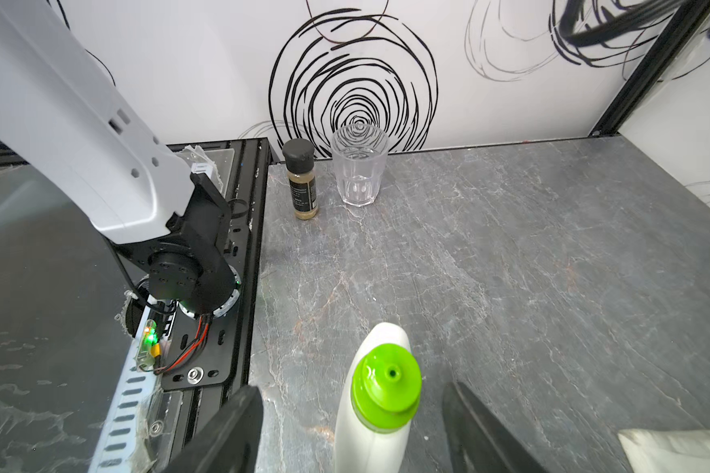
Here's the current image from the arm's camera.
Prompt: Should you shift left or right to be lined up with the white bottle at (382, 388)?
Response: Right

